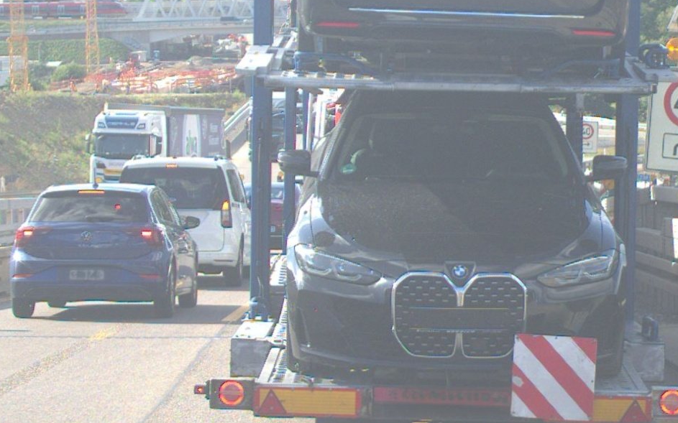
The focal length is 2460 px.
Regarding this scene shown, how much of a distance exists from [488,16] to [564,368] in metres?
1.95

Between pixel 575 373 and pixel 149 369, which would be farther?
pixel 149 369

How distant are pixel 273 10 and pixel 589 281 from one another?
13.3 ft

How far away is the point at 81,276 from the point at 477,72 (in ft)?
39.5

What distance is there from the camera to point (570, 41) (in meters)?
13.0

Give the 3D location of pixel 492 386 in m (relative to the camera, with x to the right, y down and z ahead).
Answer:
(0.87, 0.99, 13.99)

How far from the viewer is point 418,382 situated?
46.2ft

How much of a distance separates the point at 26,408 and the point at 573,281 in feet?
15.5

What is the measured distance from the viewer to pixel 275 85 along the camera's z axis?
1338 cm

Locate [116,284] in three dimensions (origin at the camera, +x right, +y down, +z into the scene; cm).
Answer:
(-230, 76, 2556)

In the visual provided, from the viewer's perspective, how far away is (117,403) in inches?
645

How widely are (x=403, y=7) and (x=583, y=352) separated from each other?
6.97 ft

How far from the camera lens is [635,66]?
13444 mm

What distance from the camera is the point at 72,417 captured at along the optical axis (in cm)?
1540

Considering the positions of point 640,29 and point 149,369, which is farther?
point 149,369

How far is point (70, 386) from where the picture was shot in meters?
17.7

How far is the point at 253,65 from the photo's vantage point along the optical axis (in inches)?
516

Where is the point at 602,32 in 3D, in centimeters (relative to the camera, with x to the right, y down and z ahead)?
(140, -94, 1303)

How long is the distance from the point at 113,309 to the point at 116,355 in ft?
23.3

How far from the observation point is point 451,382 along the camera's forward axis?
1408 cm
